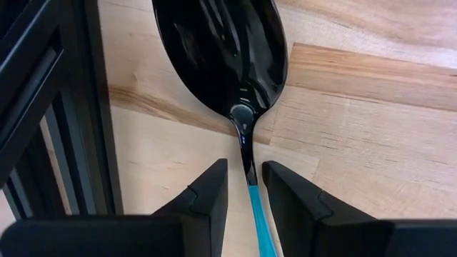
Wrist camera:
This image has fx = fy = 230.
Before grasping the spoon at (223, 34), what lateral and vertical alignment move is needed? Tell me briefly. That's 1.2 centimetres left and 5.9 centimetres up.
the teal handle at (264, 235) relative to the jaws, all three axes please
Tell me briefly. Head 0.7 centimetres right, 3.2 centimetres down and 0.8 centimetres back.
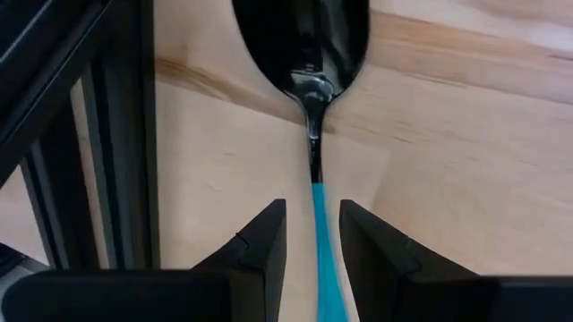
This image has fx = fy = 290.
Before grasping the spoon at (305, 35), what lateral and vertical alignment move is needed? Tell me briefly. That's 0.4 centimetres left and 6.3 centimetres up.
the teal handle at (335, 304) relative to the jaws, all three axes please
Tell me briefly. Head 1.5 centimetres right, 7.1 centimetres down and 2.5 centimetres forward.
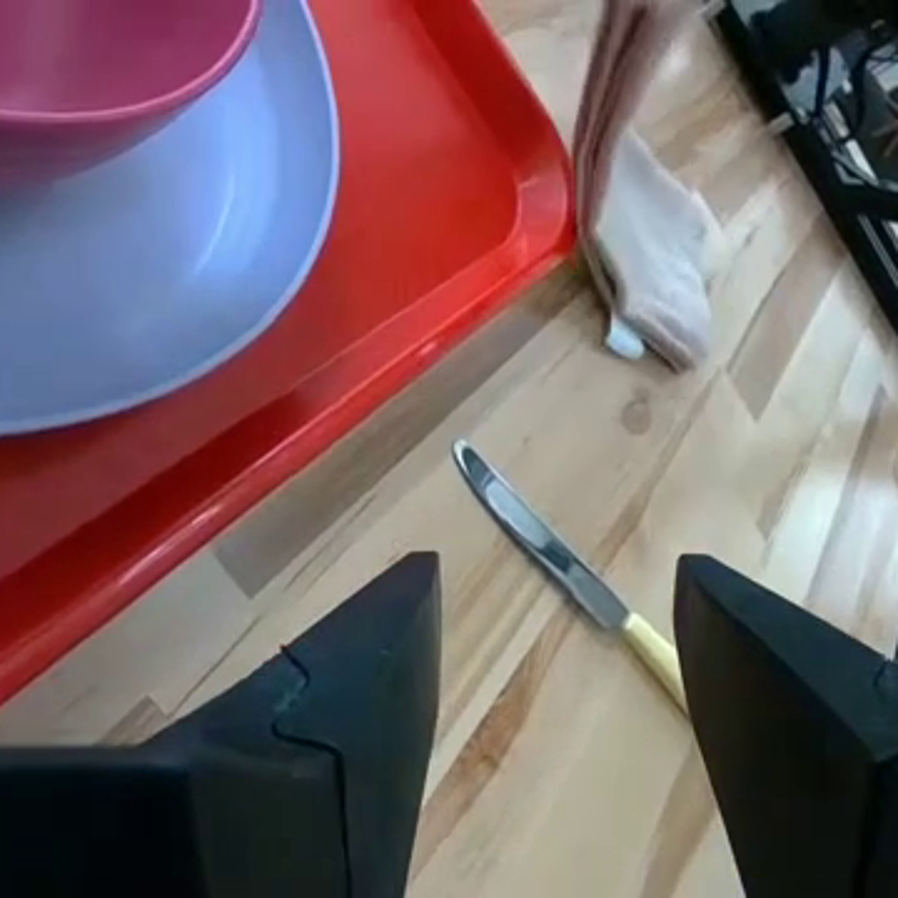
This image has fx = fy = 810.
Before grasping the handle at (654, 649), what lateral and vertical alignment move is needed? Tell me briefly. That's 5.7 centimetres right and 14.3 centimetres down.
